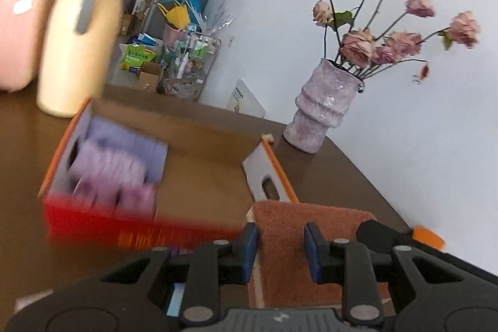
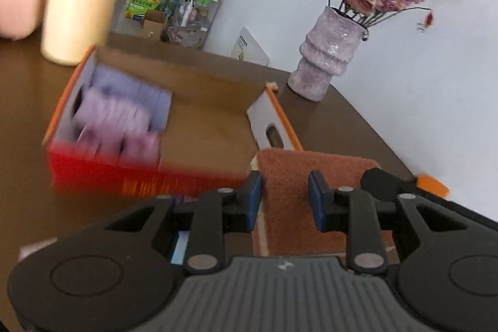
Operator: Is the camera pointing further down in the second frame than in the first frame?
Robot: Yes
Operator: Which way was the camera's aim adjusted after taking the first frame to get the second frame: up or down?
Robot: Down
